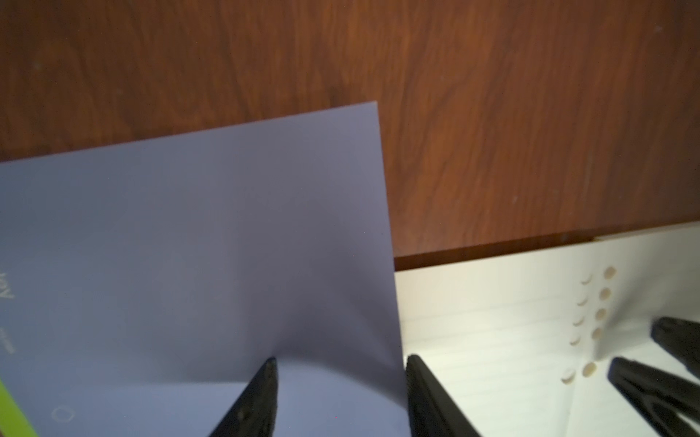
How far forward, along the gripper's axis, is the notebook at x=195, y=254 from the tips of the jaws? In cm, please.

1.3 centimetres

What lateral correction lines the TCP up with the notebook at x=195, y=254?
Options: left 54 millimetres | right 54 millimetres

left 54 millimetres

